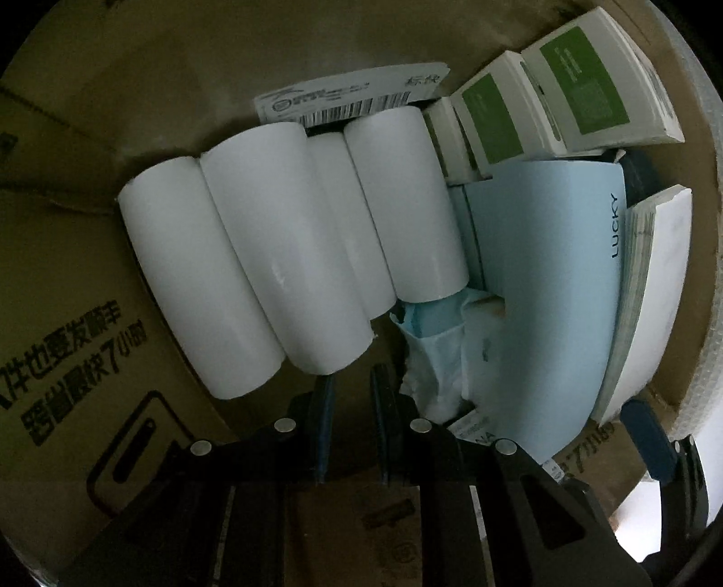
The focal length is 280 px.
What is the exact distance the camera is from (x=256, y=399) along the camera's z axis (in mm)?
182

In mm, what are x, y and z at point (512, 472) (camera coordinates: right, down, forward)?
(38, 44, 51)

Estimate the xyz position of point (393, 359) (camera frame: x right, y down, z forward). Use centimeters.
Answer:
(2.2, 4.5, 18.5)

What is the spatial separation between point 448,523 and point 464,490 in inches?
0.41

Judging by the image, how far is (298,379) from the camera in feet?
0.595

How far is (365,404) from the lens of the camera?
187mm

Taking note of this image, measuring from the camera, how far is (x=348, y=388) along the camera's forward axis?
0.184 metres

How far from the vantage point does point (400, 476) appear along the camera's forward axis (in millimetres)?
61

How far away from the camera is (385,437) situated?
0.245 ft

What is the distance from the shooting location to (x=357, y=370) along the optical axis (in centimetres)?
18.3

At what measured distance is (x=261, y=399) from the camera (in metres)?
0.182

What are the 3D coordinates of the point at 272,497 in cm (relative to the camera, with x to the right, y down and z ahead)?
(-2.1, 4.7, 5.0)

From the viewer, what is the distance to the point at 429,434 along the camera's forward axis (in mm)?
72
